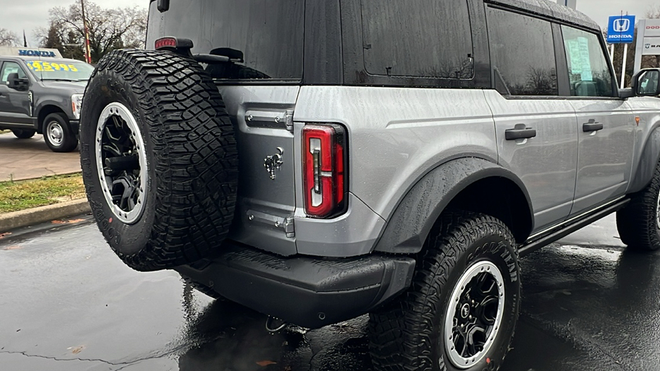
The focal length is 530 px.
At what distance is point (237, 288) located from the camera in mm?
2372

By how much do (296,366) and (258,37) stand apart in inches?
68.8

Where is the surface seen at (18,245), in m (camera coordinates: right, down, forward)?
(-2.89, 0.56, 5.39)

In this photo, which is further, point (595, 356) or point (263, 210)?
point (595, 356)

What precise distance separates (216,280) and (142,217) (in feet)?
1.39

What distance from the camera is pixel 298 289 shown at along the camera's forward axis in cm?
209

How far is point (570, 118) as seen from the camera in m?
3.28

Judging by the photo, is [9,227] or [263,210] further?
[9,227]

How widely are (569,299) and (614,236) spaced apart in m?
1.97

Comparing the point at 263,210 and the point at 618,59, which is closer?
the point at 263,210

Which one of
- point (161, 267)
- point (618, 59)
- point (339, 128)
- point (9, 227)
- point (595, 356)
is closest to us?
point (339, 128)

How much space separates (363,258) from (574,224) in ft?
6.86

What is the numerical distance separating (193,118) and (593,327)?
273 centimetres

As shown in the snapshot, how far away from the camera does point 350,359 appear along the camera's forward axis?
3034 mm

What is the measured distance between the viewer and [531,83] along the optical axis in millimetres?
3108

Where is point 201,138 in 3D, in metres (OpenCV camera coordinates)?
(-0.50, -0.19, 2.18)

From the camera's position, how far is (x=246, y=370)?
2.96 m

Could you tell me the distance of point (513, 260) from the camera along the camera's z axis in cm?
265

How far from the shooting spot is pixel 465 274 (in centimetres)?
242

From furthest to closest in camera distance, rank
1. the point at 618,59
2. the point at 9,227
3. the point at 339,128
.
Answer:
the point at 618,59 > the point at 9,227 > the point at 339,128

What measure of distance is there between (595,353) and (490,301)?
0.88 m

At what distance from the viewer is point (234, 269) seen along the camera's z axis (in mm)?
2340

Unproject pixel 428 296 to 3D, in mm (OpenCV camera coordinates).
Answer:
(427, 476, 2257)
